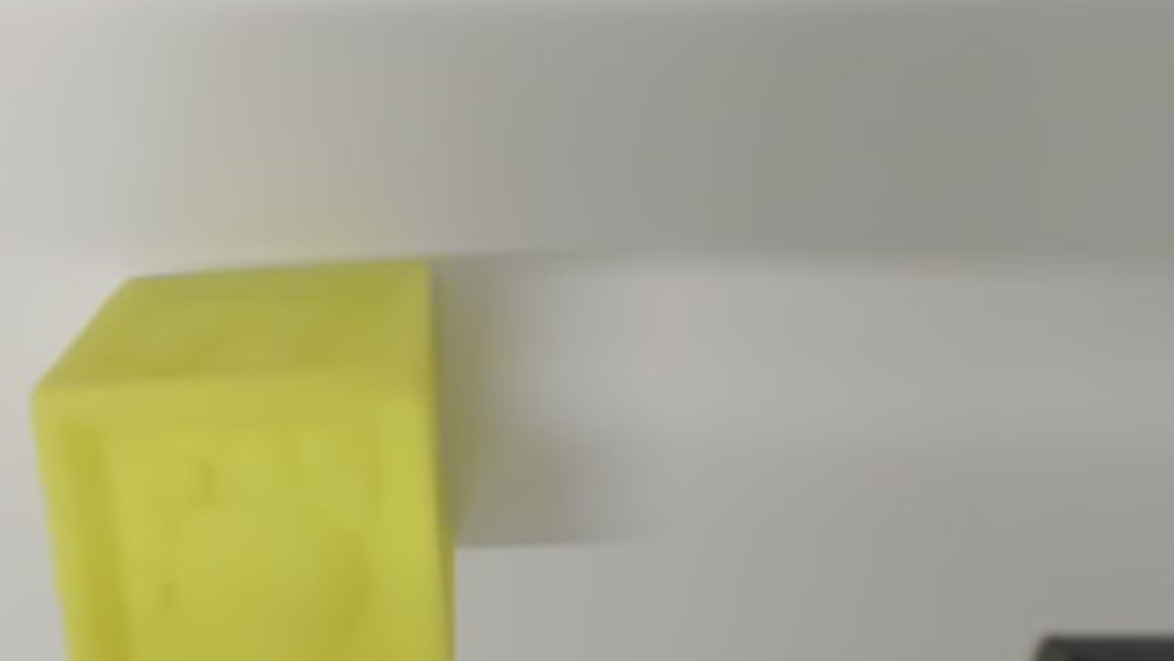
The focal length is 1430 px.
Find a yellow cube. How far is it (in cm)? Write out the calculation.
Pixel: (236, 421)
Edge pixels: (49, 512), (437, 487)
Apparent size = sqrt((437 - 49)^2 + (512 - 487)^2) = 389 px
Real size ≈ 5.5 cm
Distance from the camera = focal length * real size / apparent size = 1430 * 5.5 / 389 = 20.2 cm
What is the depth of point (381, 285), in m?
0.24
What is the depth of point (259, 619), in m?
0.21
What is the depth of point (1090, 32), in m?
0.23
